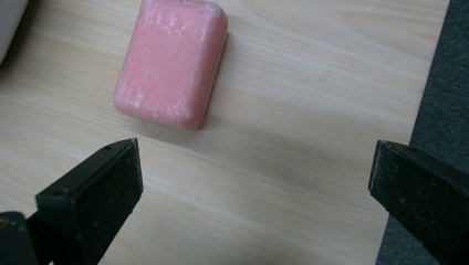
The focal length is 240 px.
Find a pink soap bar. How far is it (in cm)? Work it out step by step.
Position in the image: (163, 89)
Endpoints: (129, 47), (216, 71)
Size in the image = sqrt((216 - 129)^2 + (71 - 47)^2) = 90 px
Actual size: about 5.4 cm
Depth = focal length * actual size / size in the image = 240 * 5.4 / 90 = 14.4 cm
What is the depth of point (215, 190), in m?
0.155
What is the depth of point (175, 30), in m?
0.141
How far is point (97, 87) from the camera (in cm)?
17.8
